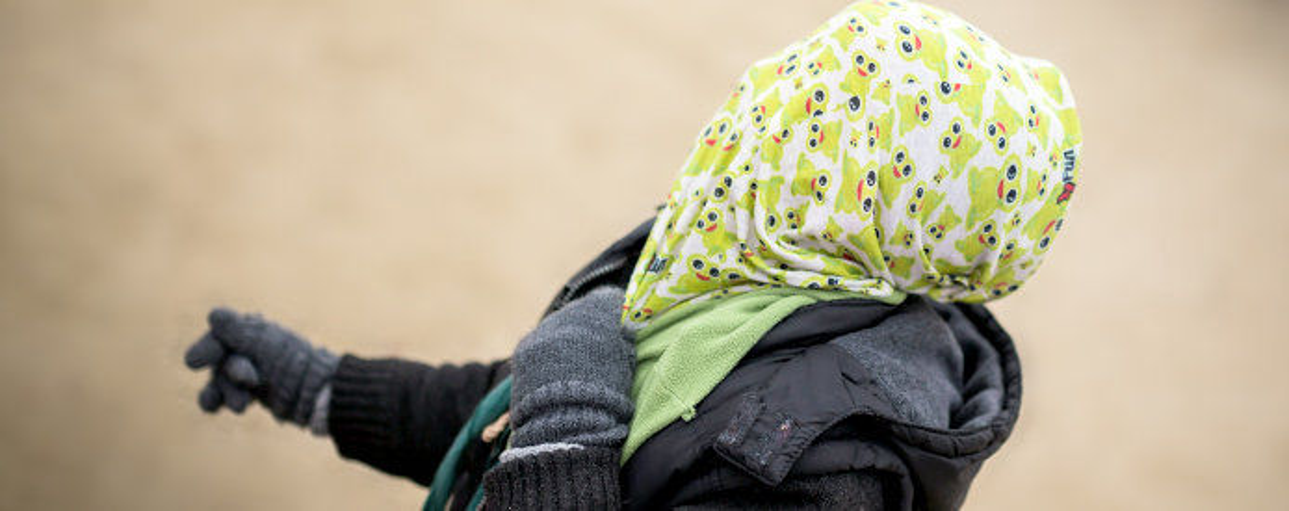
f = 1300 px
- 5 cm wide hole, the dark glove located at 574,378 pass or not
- No
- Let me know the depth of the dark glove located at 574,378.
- Approx. 820 mm
